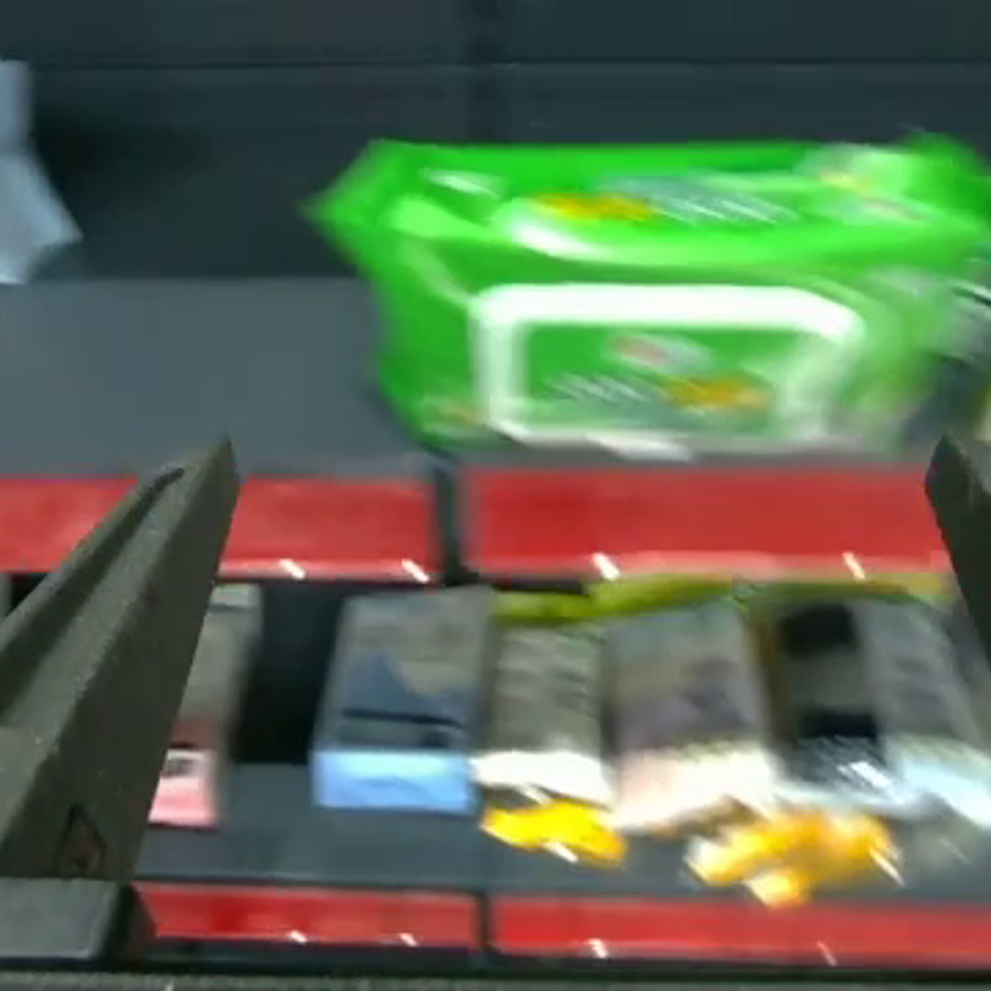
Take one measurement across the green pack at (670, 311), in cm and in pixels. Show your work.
Physical span ≈ 10.3 cm
Endpoints: (669, 147), (672, 444)
Apparent span = √((672 - 669)² + (444 - 147)²) = 297 px
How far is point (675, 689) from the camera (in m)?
0.681
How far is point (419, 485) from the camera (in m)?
0.358
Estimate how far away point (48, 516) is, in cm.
37.4
